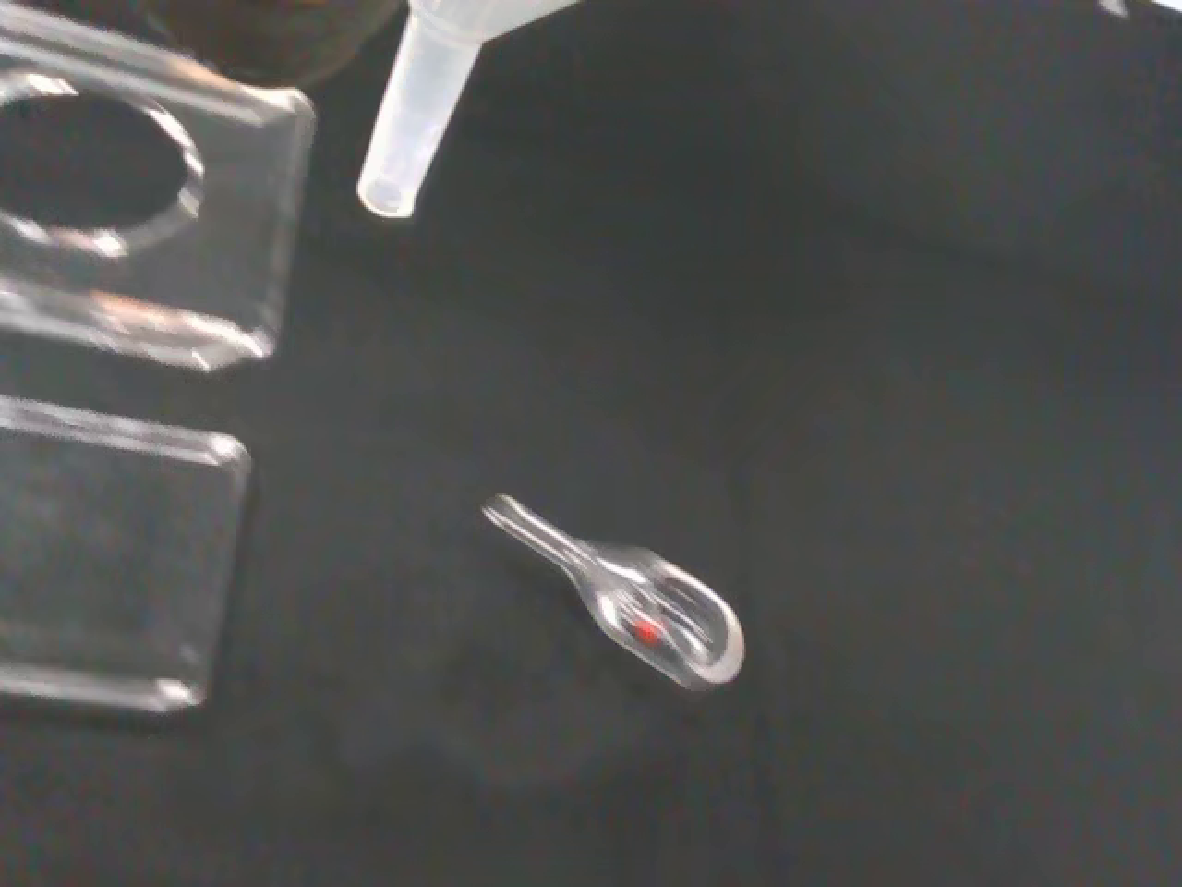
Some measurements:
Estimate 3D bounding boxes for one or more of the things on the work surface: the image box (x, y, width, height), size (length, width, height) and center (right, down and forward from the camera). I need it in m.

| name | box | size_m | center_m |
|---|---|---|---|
| clear glass spoon | [484, 495, 260, 194] | [0.112, 0.032, 0.016] | [0.008, 0.055, 0.429] |

